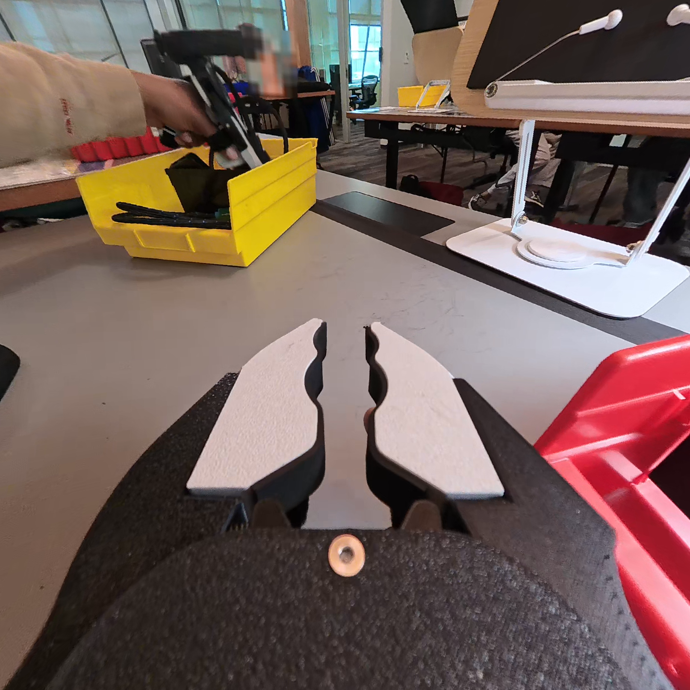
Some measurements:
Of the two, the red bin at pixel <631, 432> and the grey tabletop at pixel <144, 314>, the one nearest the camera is the red bin.
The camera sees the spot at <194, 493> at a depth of 6 cm.
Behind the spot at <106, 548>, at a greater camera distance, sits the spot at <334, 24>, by 483 cm.
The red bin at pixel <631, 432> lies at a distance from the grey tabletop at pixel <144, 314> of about 39 cm.
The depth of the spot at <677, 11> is 21 cm.
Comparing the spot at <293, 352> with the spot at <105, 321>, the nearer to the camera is the spot at <293, 352>.
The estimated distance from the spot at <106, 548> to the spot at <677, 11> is 41 cm.
